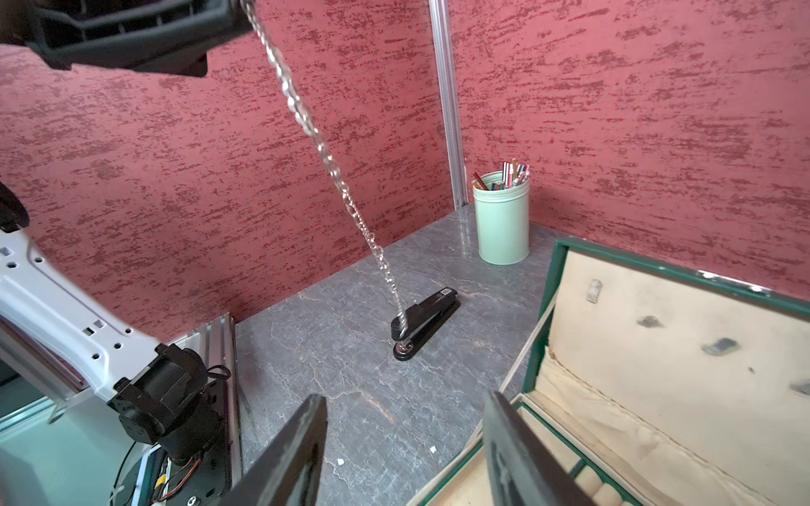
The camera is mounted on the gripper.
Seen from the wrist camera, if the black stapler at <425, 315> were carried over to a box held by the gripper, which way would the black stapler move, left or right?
left
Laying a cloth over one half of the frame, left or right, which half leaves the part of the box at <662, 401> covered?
right
